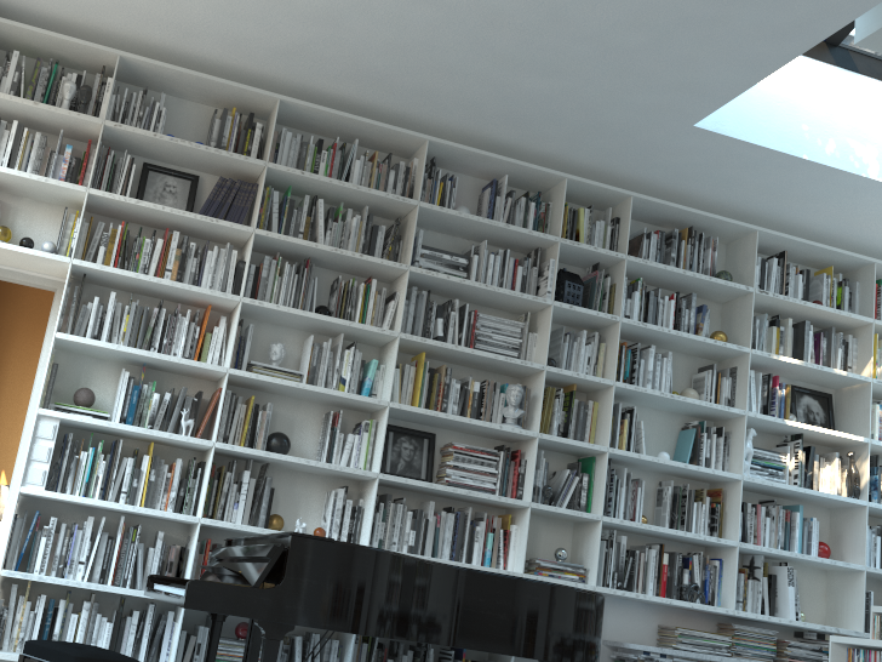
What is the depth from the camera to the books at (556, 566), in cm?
572.4
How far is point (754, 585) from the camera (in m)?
6.089
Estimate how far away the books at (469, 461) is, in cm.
575.6
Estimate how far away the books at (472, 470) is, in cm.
574.2
